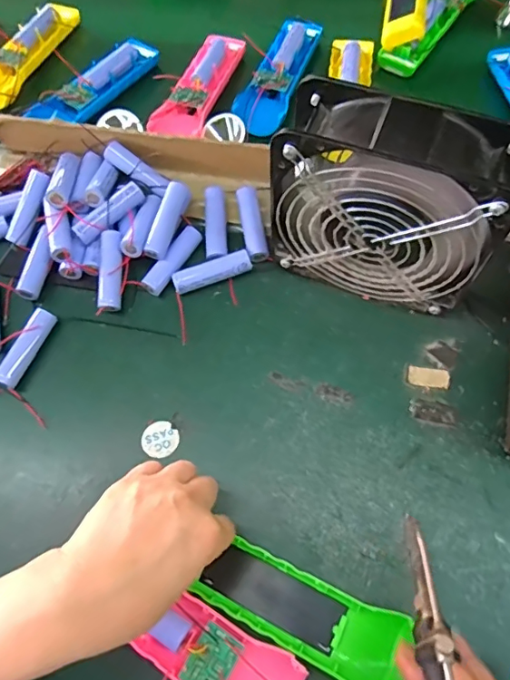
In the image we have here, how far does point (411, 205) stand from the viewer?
0.312 m

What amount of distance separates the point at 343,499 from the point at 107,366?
20.7 cm

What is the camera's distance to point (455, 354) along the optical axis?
388 millimetres

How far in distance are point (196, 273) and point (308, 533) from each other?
8.55 inches

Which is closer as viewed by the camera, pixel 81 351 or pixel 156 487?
pixel 156 487

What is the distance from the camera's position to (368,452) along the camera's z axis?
0.364 meters

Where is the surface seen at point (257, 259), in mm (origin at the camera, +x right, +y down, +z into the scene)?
(2, -68, 427)

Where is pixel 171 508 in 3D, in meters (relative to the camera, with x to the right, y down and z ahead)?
(-0.044, 0.089, 0.268)

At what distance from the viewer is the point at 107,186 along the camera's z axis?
434 millimetres

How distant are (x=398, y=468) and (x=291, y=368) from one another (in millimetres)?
107

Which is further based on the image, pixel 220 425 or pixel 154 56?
pixel 154 56

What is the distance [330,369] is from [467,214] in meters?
0.153

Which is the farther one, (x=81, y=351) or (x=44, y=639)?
(x=81, y=351)

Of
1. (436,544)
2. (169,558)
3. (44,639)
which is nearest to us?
(44,639)

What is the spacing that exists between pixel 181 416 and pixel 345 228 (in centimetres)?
18.2

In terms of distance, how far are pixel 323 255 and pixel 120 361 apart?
180mm

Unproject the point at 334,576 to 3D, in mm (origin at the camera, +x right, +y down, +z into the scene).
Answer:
(52, 155, 333)

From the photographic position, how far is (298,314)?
1.358ft

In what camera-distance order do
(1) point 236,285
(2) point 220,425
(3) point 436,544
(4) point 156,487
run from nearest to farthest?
(4) point 156,487
(3) point 436,544
(2) point 220,425
(1) point 236,285

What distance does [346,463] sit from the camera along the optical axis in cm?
36.2

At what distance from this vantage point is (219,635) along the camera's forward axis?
29.8 centimetres

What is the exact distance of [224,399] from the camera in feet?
1.273

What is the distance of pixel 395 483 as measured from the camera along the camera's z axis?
35.4 centimetres
